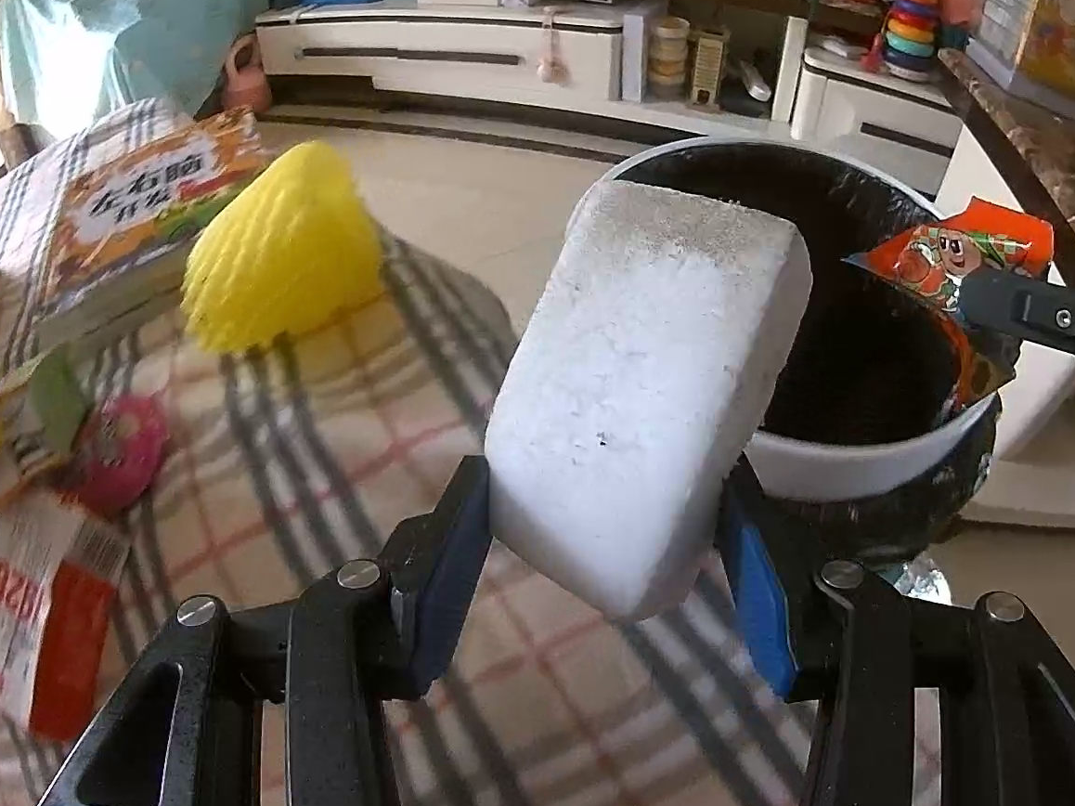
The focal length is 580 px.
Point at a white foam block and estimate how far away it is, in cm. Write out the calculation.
Pixel: (654, 350)
Edge pixels: (557, 581), (716, 201)
Span in the image = sqrt((716 - 557)^2 + (581 - 201)^2) = 412 px
True span ≈ 7.7 cm
Depth = focal length * true span / span in the image = 580 * 7.7 / 412 = 10.8 cm
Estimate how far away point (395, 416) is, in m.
0.18
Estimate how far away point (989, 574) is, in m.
0.58
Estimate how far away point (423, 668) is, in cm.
6.6
